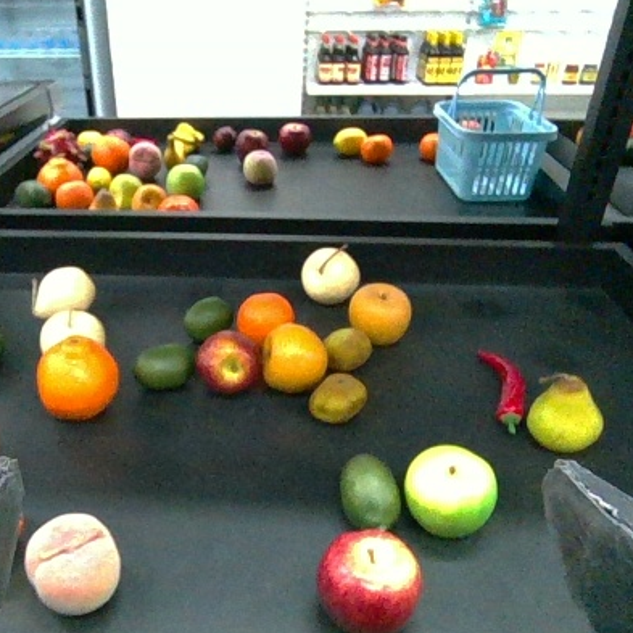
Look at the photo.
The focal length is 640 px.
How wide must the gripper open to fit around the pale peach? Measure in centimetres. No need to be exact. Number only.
7
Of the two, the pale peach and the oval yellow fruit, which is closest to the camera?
pale peach
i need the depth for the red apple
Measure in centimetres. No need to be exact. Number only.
49
